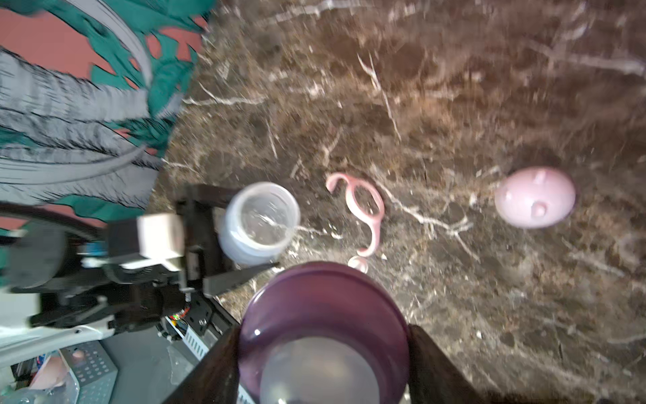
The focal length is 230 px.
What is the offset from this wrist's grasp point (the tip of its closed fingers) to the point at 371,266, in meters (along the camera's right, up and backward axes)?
(0.082, -0.038, -0.270)

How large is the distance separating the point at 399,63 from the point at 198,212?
370 mm

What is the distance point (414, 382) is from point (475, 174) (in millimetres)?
327

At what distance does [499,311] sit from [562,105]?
0.253m

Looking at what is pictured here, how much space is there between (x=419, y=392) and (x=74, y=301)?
0.330 metres

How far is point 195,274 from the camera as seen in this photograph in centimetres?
25.2

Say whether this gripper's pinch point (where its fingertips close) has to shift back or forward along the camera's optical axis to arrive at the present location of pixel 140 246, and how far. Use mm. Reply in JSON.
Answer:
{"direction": "forward", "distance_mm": 80}

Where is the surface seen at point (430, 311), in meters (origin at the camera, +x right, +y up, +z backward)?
(0.159, -0.139, -0.324)

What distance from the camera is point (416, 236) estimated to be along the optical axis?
341mm

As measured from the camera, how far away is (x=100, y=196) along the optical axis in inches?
23.15

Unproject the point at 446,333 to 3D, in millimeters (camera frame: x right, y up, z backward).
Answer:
(176, -161, -313)

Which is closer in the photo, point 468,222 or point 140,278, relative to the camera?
point 140,278

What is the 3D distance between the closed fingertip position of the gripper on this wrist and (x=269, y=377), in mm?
28

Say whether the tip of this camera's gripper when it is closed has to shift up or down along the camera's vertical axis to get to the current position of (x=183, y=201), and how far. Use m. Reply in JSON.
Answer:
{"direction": "up", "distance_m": 0.057}

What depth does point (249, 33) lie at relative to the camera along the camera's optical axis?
0.526 metres

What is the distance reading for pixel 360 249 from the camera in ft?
1.213

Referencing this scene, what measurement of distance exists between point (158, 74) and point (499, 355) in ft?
2.884

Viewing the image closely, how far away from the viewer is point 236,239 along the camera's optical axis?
20.4 centimetres

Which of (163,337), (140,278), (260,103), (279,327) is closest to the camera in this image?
(279,327)

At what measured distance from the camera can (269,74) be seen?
49.1 cm

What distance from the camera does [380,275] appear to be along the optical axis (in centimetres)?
35.8

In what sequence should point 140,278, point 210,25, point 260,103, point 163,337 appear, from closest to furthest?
point 140,278
point 260,103
point 163,337
point 210,25

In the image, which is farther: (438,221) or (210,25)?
(210,25)

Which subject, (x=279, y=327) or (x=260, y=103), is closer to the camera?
(x=279, y=327)

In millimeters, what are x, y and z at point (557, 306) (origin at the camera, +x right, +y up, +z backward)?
(283, -109, -268)

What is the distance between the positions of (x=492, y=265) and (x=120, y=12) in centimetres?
84.3

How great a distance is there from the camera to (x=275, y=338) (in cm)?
7.4
